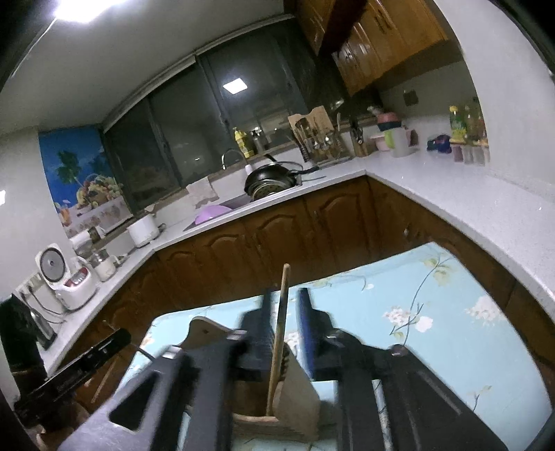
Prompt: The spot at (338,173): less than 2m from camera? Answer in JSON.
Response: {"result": true}

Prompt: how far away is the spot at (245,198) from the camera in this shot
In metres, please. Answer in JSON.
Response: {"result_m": 1.33}

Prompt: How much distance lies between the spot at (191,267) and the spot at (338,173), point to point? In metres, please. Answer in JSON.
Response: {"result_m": 1.00}

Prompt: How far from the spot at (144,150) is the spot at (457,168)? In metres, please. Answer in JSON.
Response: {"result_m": 2.17}

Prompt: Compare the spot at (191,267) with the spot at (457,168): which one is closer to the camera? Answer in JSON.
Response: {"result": "spot at (457,168)"}

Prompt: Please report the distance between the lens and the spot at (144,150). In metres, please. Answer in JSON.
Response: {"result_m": 1.51}

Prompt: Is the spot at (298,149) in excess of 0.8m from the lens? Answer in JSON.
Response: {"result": true}

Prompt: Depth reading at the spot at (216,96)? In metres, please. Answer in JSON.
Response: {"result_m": 1.36}

